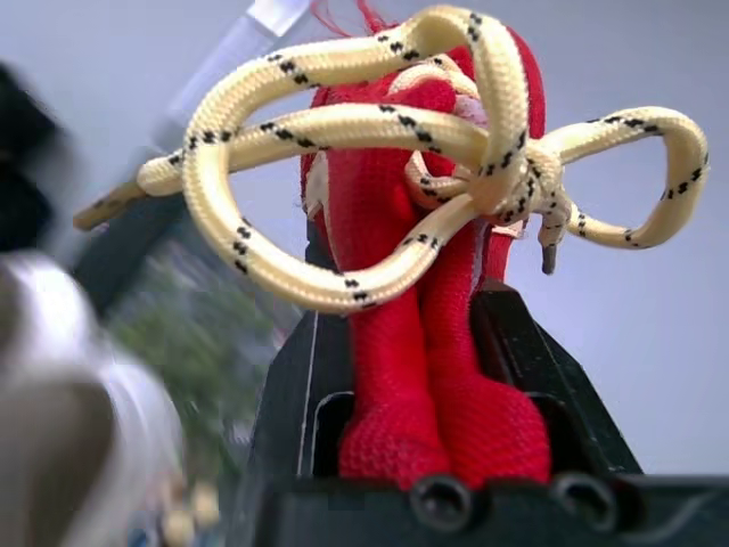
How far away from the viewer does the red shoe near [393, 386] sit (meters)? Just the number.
0.057
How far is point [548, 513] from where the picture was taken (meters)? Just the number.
0.046
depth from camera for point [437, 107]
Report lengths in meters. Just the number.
0.064
